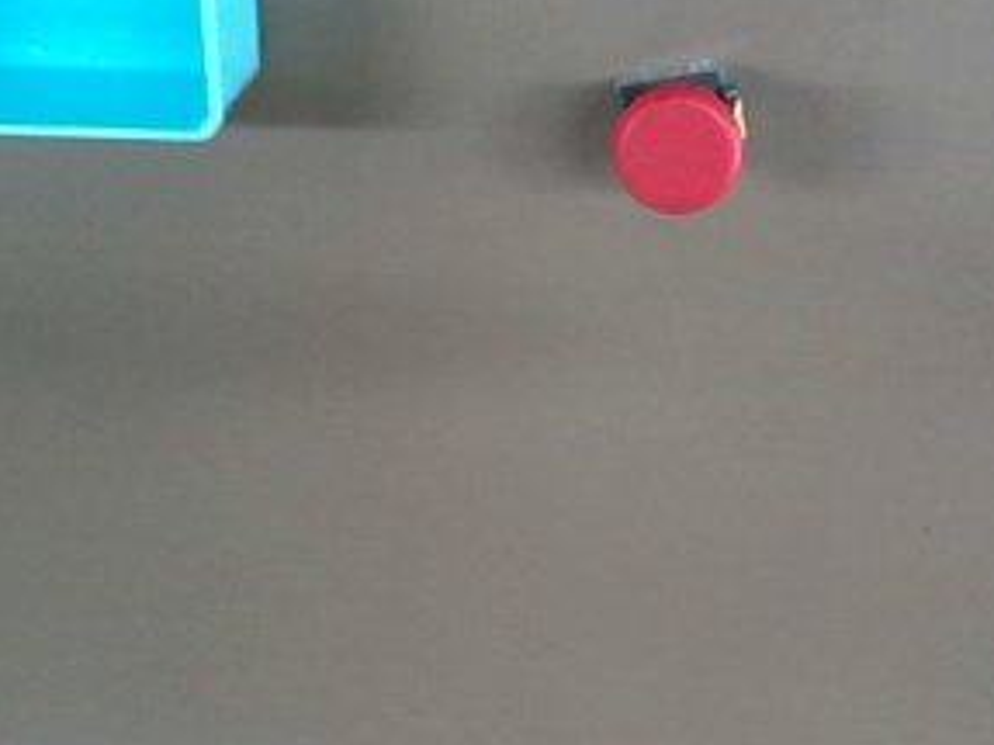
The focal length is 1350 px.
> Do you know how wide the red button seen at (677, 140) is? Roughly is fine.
37 mm
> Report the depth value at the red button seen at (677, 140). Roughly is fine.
393 mm
